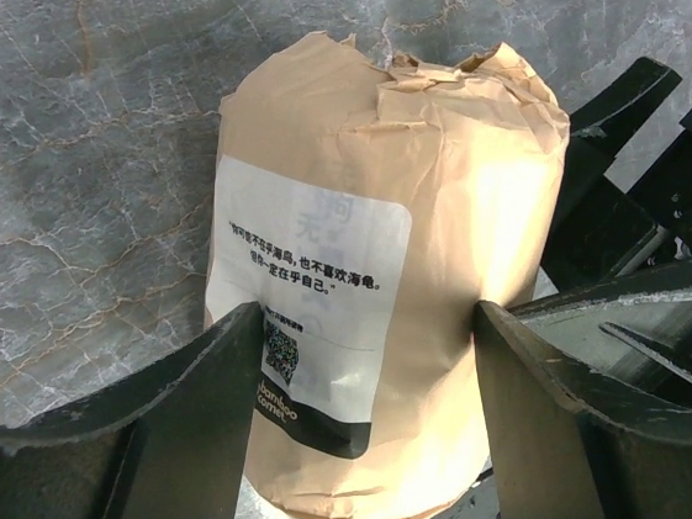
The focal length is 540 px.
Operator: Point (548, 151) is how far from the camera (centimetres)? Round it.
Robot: 13 centimetres
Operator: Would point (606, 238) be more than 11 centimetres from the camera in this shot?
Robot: yes
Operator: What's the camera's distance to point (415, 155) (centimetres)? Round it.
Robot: 12 centimetres
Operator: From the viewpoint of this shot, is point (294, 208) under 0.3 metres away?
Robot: yes
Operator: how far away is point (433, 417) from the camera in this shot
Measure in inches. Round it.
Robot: 6 inches
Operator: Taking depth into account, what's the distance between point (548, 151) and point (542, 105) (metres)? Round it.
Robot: 0.02 metres
